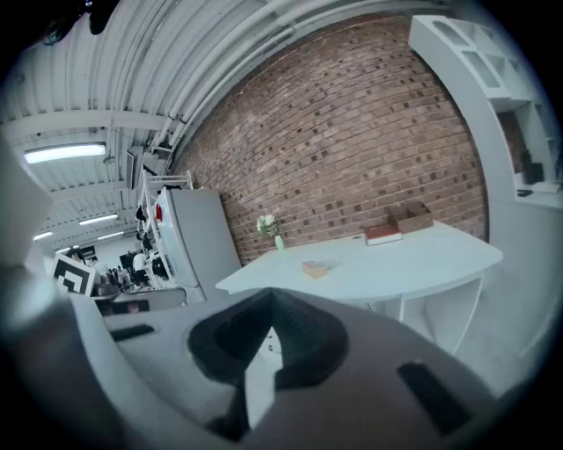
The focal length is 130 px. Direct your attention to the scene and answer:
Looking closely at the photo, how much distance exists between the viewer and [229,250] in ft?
4.097

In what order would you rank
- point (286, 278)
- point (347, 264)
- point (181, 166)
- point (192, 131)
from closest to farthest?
1. point (347, 264)
2. point (286, 278)
3. point (192, 131)
4. point (181, 166)

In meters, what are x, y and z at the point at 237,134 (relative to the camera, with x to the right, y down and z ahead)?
(-0.360, -0.867, 1.119)

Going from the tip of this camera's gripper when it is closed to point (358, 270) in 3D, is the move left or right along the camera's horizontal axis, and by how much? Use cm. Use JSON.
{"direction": "right", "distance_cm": 30.3}

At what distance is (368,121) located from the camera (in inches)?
24.05

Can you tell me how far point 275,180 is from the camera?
3.353 feet

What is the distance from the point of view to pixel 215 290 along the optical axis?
1.020 metres

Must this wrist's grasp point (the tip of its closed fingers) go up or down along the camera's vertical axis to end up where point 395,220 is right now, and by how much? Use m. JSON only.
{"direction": "up", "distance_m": 0.070}

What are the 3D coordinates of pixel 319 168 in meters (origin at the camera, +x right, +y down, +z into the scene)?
(0.301, -0.375, 0.836)

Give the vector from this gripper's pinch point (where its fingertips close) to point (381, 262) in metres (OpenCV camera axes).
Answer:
(0.387, 0.086, 0.286)

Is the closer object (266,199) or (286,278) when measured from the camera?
(286,278)

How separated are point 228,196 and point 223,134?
0.676 metres

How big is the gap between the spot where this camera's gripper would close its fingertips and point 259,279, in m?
0.581

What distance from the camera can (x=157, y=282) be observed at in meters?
1.507

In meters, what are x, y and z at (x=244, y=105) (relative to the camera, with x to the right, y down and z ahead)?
(-0.302, -1.154, 1.020)

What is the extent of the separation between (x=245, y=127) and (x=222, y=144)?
354 mm

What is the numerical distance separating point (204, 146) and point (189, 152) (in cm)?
43.4

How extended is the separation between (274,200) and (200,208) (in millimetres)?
669

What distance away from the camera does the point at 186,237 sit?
935mm

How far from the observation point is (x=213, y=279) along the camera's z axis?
103.9 centimetres

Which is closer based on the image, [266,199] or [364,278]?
[364,278]

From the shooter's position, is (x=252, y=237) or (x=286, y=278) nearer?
(x=286, y=278)

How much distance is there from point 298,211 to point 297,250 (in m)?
0.285

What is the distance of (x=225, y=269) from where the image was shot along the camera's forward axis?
116.2 centimetres

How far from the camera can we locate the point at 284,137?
91.0cm

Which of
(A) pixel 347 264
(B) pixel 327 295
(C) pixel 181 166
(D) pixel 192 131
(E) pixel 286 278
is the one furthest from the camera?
(C) pixel 181 166

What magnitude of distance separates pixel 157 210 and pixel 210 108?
1361 millimetres
